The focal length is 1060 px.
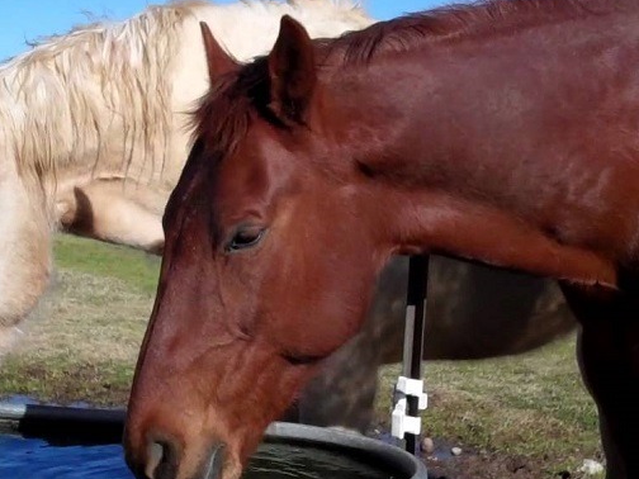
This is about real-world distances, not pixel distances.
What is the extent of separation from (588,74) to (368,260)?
0.65 metres

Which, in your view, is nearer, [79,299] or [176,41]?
[176,41]

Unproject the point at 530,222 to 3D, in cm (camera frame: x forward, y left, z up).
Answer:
(238, -47, 4)

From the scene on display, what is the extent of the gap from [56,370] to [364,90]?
5287 millimetres

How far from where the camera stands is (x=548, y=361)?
839 cm

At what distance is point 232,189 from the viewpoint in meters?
2.16

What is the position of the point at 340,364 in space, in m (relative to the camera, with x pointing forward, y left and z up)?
(3.67, -0.07, -0.43)

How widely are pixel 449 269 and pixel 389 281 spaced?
0.25 m

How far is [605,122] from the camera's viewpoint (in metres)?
2.37

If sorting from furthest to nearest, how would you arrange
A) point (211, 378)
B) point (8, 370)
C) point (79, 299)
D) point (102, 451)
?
point (79, 299), point (8, 370), point (102, 451), point (211, 378)

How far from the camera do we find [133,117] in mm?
3589

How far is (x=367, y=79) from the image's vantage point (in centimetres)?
227

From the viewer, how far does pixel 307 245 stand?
2.19 meters

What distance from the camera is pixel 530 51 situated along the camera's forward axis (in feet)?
7.80

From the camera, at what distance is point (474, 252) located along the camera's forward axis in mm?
2392

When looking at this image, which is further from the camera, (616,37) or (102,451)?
(102,451)

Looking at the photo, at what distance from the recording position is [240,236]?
7.03 feet

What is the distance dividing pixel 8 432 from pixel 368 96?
1888mm

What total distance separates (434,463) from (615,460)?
154cm

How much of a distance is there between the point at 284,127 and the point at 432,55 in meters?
0.39

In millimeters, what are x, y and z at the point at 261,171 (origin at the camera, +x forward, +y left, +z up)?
(2164, 118, 139)

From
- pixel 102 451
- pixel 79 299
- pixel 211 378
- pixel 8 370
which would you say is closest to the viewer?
pixel 211 378

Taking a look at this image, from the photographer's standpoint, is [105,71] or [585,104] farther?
[105,71]
